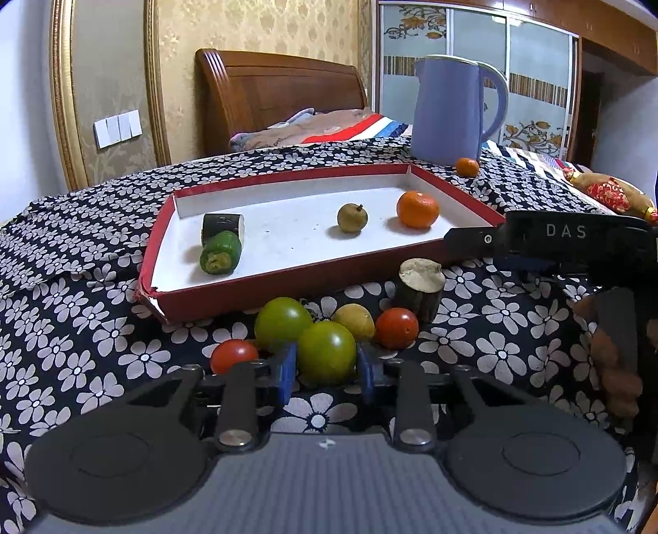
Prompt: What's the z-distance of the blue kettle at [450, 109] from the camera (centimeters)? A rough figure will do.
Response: approximately 51 centimeters

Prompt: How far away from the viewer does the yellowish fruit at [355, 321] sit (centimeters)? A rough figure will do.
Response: approximately 18 centimeters

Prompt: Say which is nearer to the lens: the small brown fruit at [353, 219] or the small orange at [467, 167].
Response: the small brown fruit

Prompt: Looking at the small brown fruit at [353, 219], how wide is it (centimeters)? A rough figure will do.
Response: approximately 3 centimeters

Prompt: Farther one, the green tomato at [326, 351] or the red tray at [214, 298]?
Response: the red tray

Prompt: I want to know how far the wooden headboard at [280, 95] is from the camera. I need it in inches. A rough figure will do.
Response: approximately 55 inches

